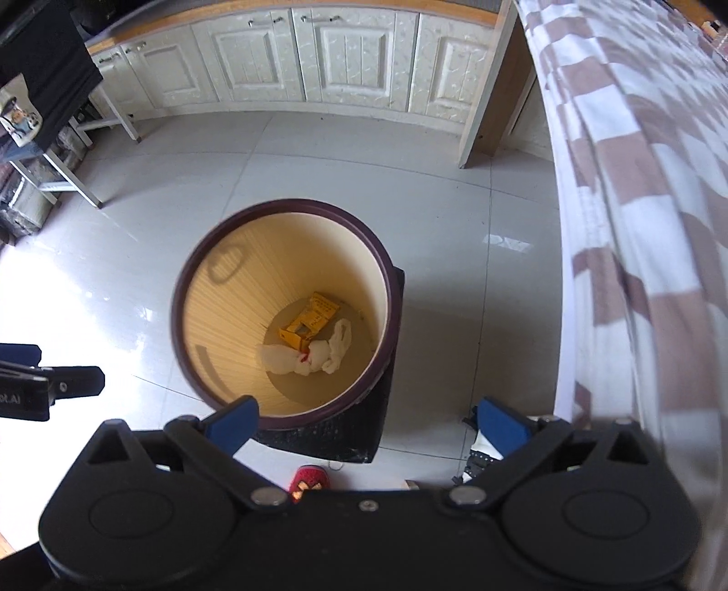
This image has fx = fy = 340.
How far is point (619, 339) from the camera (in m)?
0.094
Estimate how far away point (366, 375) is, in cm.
30.4
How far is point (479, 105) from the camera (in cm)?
72.3
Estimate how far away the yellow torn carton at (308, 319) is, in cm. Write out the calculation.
Real span ≈ 10.3 cm
Edges: (288, 346), (326, 297)
Span in the image = √((326 - 288)² + (346 - 297)²) = 62 px
Distance from the camera = focal length · real span / span in the image = 340 · 10.3 / 62 = 56.5 cm
